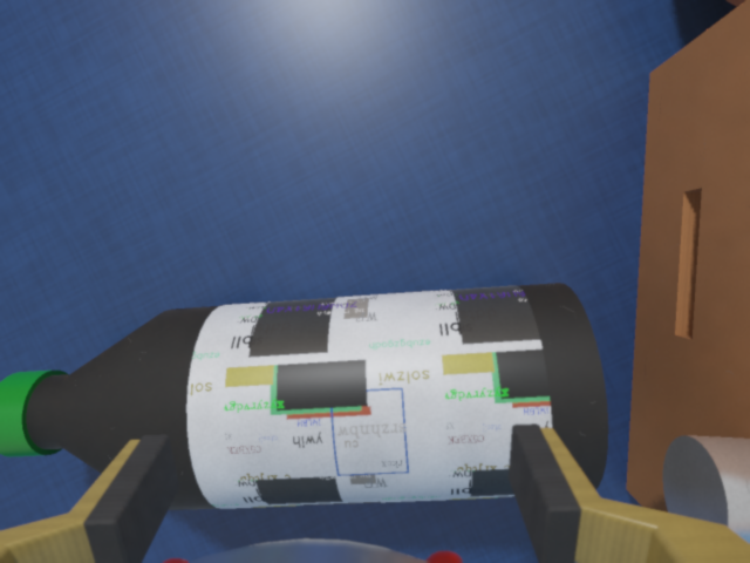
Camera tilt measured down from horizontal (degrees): 85
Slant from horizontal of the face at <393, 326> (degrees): 50
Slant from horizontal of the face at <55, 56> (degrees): 0
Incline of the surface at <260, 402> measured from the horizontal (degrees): 14
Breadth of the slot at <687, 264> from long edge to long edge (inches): 0.4
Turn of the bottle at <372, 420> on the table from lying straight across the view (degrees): 4
